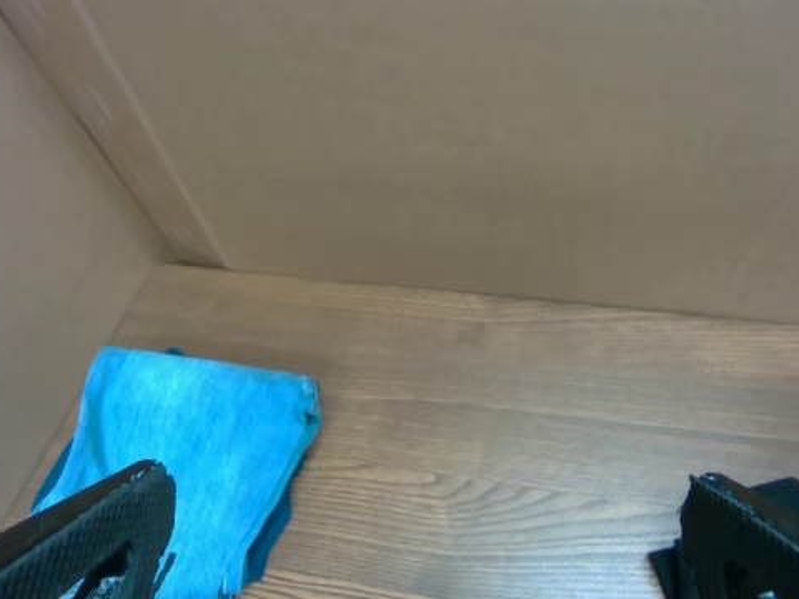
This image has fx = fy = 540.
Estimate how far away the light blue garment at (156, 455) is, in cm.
55.0
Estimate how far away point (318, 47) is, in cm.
48.2
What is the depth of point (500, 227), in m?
0.64
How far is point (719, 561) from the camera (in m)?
0.09
